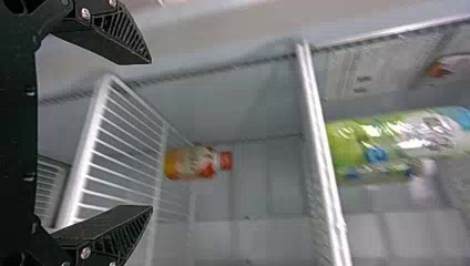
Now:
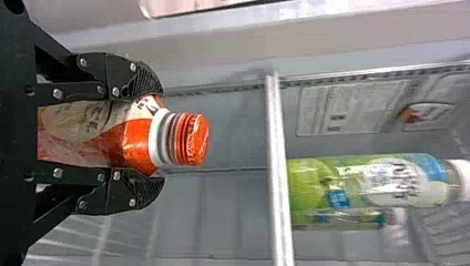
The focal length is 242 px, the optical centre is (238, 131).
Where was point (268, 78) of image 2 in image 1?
[299, 46]
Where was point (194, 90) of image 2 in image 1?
[226, 65]
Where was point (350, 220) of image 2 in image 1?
[381, 174]
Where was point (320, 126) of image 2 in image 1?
[347, 89]
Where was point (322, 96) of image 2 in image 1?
[348, 60]
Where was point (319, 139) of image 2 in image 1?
[346, 101]
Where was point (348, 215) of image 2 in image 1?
[379, 170]
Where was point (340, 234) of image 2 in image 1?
[367, 188]
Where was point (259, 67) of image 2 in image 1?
[288, 36]
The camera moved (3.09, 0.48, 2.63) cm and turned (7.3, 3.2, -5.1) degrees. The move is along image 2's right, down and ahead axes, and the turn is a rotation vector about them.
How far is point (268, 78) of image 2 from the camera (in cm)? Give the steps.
Same point in image 1: (299, 46)
Lens distortion: small
With the camera's turn undone = (299, 46) rotated by (-7.3, -3.2, 5.1) degrees = (289, 85)
Shift in x = 289 − 268 = 21 px
Pixels from centre = 289 − 238 = 51 px
Depth = (focal length × move right − pixels from centre × move ahead) / shift = (242 × 3.09 − 51 × 2.63) / 21 = (747.78 − 134.13) / 21 = 613.65 / 21 = 29.2 cm
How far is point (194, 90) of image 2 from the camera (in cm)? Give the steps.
Same point in image 1: (226, 65)
Lens distortion: small
With the camera's turn undone = (226, 65) rotated by (-7.3, -3.2, 5.1) degrees = (217, 96)
Shift in x = 217 − 194 = 23 px
Pixels from centre = 217 − 238 = -21 px
Depth = (focal length × move right − pixels from centre × move ahead) / shift = (242 × 3.09 − (-21) × 2.63) / 23 = (747.78 − (-55.23)) / 23 = 803.01 / 23 = 34.9 cm
